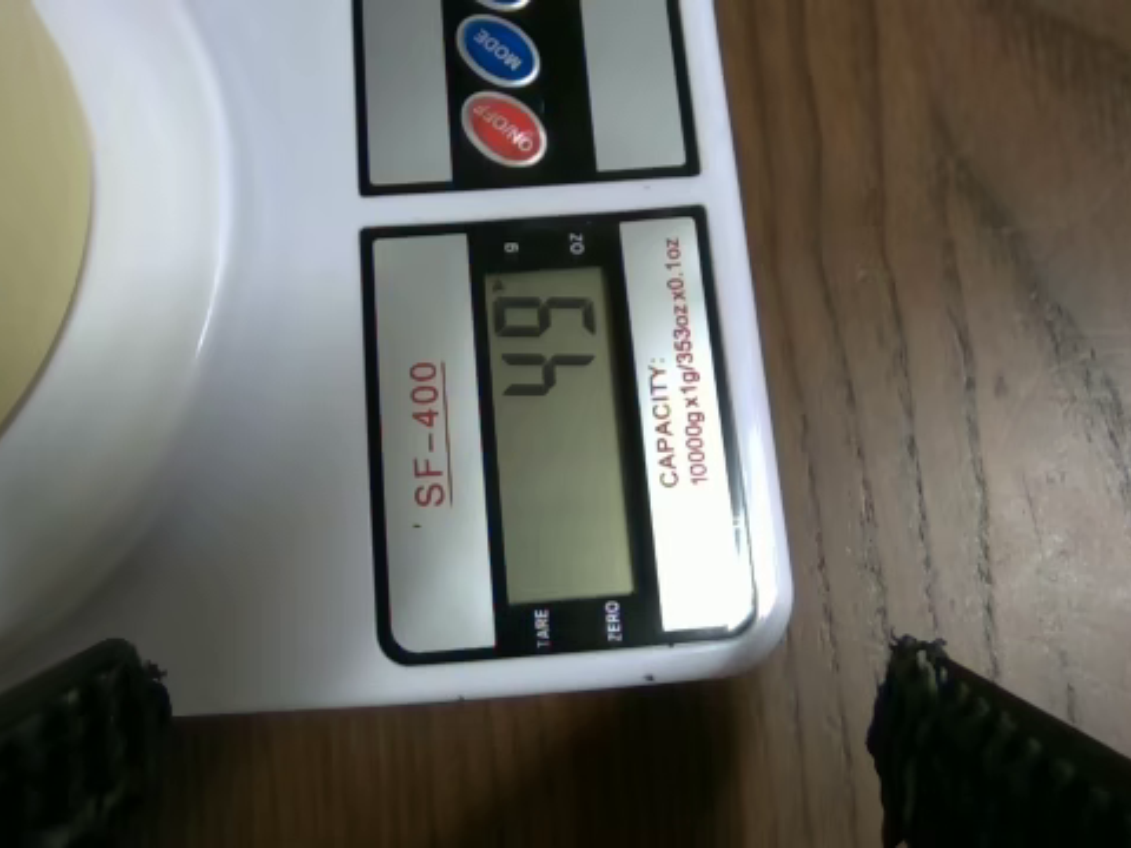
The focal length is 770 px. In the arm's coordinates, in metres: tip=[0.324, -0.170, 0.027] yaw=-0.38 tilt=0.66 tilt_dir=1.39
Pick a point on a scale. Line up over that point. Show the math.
Scale: pixel (397, 401)
Spot straight below the gripper: (533, 678)
Offset right in the image ≈ -0.021 m
Offset up in the image ≈ 0.040 m
Image right, in the arm's axes = (cos(yaw), sin(yaw)) = (cos(-0.38), sin(-0.38)) = (0.929, -0.371)
Image up, in the arm's axes = (-sin(yaw), cos(yaw)) = (0.371, 0.929)
Move = offset right × image right + offset up × image up = -0.021 × (0.929, -0.371) + 0.040 × (0.371, 0.929) = (-0.005, 0.045) m
Target = tip + move = (0.324, -0.170) + (-0.005, 0.045) = (0.319, -0.125) m
Distance to move = √((-0.005)² + 0.045²) = 0.045 m
Lined up already (within 0.02 m)? 0.045 ≥ 0.02, so no
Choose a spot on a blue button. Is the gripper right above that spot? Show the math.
Blue button: pixel (498, 48)
Spot straight below the gripper: (533, 678)
Offset right in the image ≈ -0.007 m
Offset up in the image ≈ 0.103 m
Image right, in the arm's axes = (cos(yaw), sin(yaw)) = (cos(-0.38), sin(-0.38)) = (0.929, -0.371)
Image up, in the arm's axes = (-sin(yaw), cos(yaw)) = (0.371, 0.929)
Move = offset right × image right + offset up × image up = -0.007 × (0.929, -0.371) + 0.103 × (0.371, 0.929) = (0.032, 0.098) m
Target = tip + move = (0.324, -0.170) + (0.032, 0.098) = (0.356, -0.072) m
Distance to move = √(0.032² + 0.098²) = 0.103 m
Lined up (within 0.02 m)? 0.103 ≥ 0.02, so no
